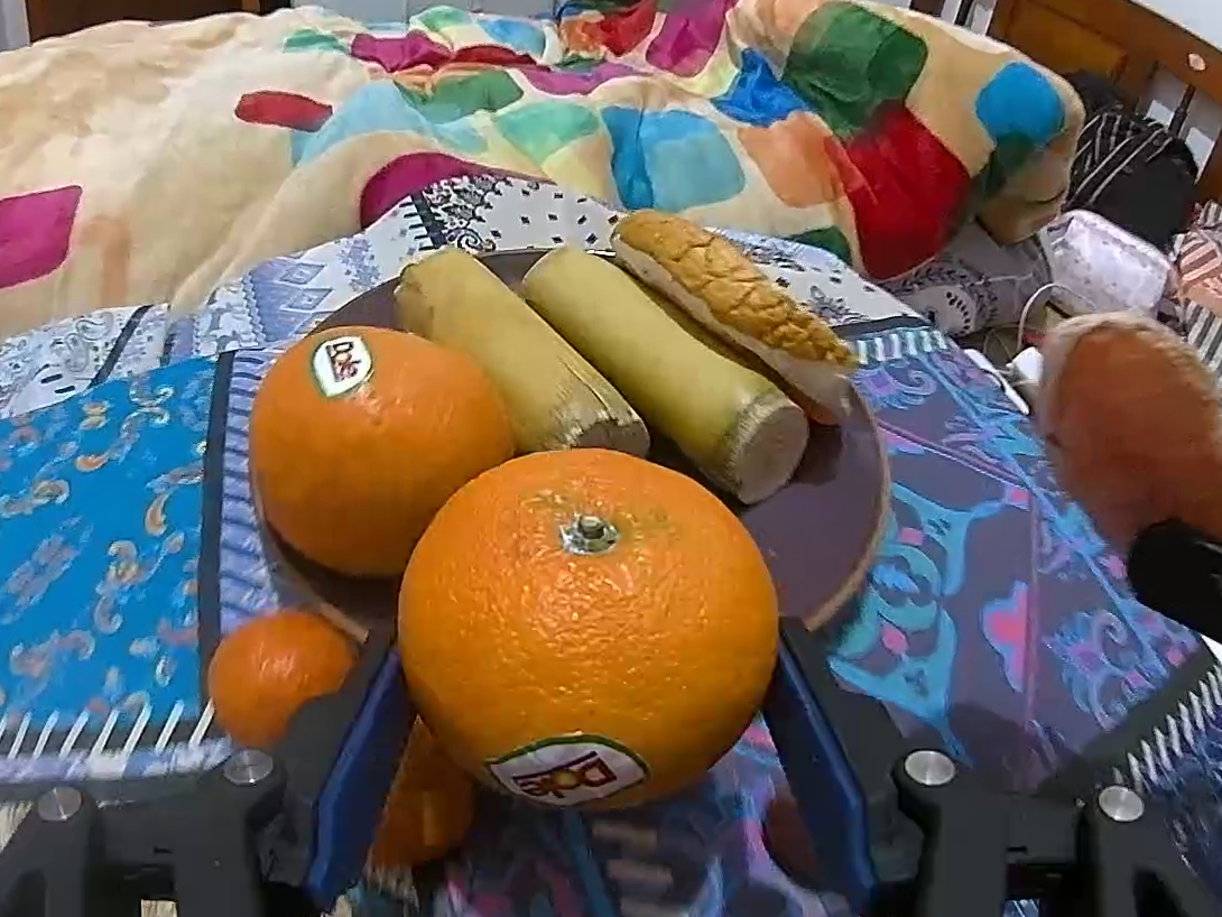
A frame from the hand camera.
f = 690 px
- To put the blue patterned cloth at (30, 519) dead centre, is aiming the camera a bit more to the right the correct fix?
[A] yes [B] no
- B
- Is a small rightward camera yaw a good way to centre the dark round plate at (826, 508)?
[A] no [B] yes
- B
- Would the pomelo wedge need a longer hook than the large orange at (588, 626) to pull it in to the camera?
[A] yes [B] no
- A
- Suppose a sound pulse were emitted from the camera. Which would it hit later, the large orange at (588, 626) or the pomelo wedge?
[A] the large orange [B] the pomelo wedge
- B
